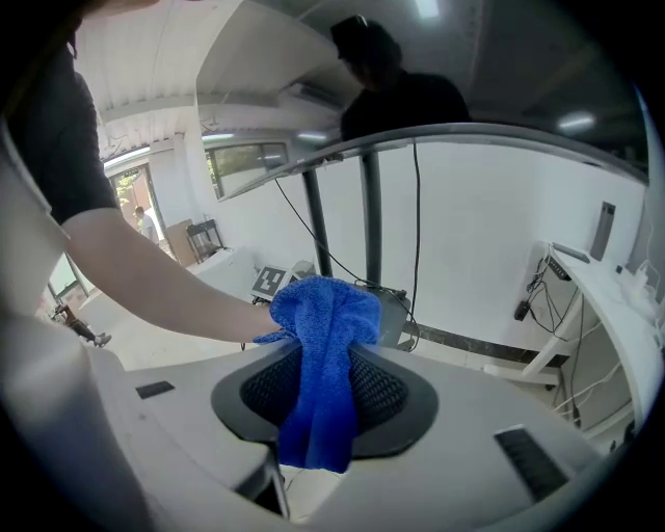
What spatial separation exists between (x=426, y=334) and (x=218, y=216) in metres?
2.807

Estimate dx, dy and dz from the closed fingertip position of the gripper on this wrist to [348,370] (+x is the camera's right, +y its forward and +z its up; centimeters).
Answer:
(1.8, -1.6, -1.6)

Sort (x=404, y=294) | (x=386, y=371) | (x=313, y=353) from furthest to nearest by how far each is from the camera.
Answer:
1. (x=404, y=294)
2. (x=313, y=353)
3. (x=386, y=371)

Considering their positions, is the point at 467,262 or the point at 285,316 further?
the point at 467,262

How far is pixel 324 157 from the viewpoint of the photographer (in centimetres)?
24.6

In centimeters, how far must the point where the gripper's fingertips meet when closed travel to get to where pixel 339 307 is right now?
2.6

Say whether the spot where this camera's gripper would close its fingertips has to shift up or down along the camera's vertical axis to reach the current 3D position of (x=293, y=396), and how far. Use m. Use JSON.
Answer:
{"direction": "down", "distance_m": 0.037}

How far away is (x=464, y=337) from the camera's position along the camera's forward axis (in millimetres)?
717

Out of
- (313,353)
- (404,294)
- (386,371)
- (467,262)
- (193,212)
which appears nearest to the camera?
(386,371)

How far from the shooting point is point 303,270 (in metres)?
0.522

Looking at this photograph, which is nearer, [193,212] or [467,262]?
[467,262]

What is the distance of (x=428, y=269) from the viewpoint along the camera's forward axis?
0.726 metres

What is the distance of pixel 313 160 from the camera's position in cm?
26.0

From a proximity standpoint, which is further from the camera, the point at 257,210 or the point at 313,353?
the point at 257,210

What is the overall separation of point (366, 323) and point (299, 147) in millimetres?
324

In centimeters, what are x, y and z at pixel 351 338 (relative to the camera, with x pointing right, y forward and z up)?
(1.4, 9.7, -4.9)

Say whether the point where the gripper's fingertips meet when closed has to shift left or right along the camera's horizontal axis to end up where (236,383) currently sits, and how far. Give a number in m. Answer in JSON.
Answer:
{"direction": "left", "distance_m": 0.032}

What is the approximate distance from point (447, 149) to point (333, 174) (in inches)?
22.10

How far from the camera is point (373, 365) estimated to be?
2.85 inches

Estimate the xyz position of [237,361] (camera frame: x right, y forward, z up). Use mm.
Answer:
(-48, 66, -50)

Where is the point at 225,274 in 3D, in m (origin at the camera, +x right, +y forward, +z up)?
(-1.117, 1.493, -0.120)

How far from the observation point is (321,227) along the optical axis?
53.4 cm

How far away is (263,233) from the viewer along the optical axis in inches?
58.54

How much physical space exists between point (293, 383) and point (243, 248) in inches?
70.81

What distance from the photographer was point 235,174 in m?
0.437

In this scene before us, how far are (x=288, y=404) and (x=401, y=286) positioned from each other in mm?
898

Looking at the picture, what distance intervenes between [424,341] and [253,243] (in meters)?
1.877
